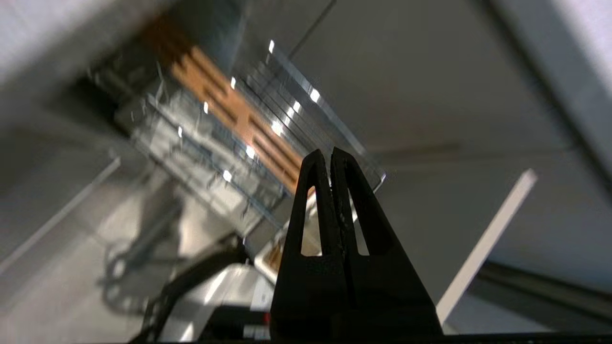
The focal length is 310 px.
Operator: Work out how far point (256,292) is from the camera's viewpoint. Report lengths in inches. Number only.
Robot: 30.1
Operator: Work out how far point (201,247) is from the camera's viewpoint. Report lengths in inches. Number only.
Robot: 36.8
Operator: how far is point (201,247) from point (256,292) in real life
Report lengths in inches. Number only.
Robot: 10.5
